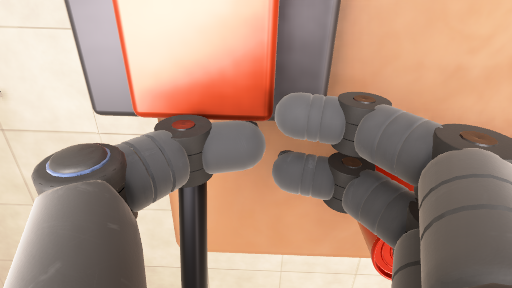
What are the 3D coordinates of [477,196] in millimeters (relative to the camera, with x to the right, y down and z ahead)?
(48, 11, 62)

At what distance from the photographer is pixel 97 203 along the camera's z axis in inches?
3.00

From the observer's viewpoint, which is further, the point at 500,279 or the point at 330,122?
the point at 330,122

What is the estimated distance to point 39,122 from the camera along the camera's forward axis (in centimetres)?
110.3

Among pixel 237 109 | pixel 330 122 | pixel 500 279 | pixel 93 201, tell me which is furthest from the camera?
pixel 237 109

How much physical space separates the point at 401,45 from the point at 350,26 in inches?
1.51

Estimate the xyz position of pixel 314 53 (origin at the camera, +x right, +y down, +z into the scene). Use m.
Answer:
(0.035, -0.054, 0.173)

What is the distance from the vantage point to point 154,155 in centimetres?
10.5

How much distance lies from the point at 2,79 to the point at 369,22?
1.30 metres

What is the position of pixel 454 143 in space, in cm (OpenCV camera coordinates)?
(5.7, 0.0, 8.3)

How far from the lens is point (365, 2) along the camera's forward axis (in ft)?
0.60

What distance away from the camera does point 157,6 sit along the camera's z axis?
117mm

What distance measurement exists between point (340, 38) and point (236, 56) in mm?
101

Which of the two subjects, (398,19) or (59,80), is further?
(59,80)

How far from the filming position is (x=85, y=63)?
0.18 m

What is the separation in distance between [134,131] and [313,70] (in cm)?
106.1

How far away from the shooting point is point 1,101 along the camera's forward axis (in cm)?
106.5

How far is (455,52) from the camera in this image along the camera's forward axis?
0.646ft

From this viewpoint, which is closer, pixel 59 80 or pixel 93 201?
pixel 93 201

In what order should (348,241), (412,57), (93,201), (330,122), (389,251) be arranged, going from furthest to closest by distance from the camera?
(348,241) → (412,57) → (389,251) → (330,122) → (93,201)

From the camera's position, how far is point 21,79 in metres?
1.02

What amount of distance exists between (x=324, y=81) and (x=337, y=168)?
0.244 ft

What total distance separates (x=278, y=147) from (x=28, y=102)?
1.21 meters
